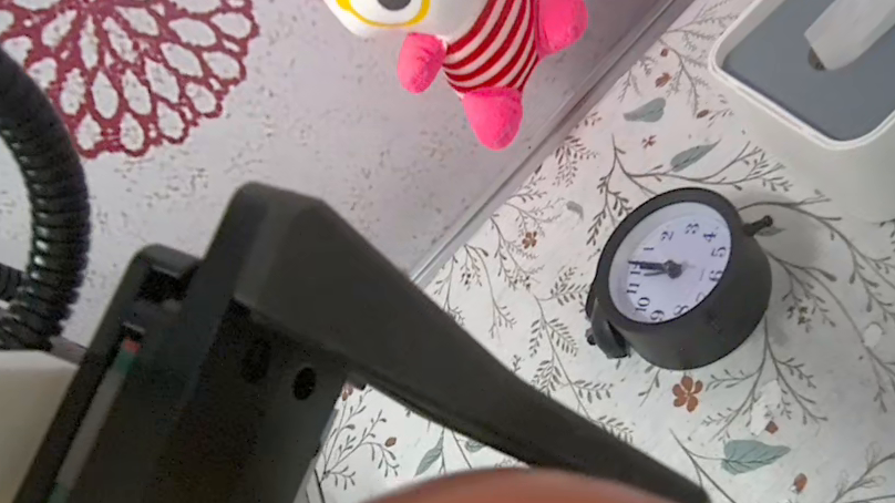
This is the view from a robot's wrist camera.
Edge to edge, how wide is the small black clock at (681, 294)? To grasp the small black clock at (681, 294), the gripper must open about 9.3 cm.
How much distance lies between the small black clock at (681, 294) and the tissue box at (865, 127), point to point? The 3D distance between the small black clock at (681, 294) and the tissue box at (865, 127) comes to 10.8 cm.
